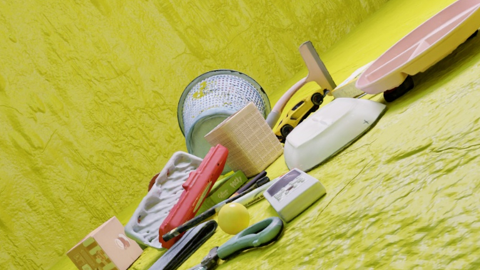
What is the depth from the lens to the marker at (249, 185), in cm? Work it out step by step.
Opposite edges: (224, 203), (266, 170)
Real span parallel to the image plane ~ 8.6 cm
Span in pixels = sqrt((266 - 224)**2 + (203 - 170)**2) = 53 px
Focal length ~ 570 px
Depth = focal length * real span / span in pixels = 570 * 8.6 / 53 = 92.5 cm
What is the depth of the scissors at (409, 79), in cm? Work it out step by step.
Opposite edges: (383, 99), (477, 34)
Real span parallel to the image plane ~ 17.5 cm
Span in pixels = sqrt((477 - 383)**2 + (99 - 34)**2) = 114 px
Depth = focal length * real span / span in pixels = 570 * 17.5 / 114 = 87.5 cm
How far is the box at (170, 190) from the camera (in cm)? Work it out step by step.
Opposite edges: (218, 144), (154, 247)
Real span parallel to the image plane ~ 20.6 cm
Span in pixels = sqrt((218 - 154)**2 + (247 - 144)**2) = 121 px
Depth = focal length * real span / span in pixels = 570 * 20.6 / 121 = 97.0 cm
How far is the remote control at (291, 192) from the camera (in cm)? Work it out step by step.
Opposite edges: (274, 210), (315, 178)
Real span parallel to the image plane ~ 6.2 cm
Span in pixels = sqrt((315 - 274)**2 + (210 - 178)**2) = 52 px
Depth = focal length * real span / span in pixels = 570 * 6.2 / 52 = 68.0 cm
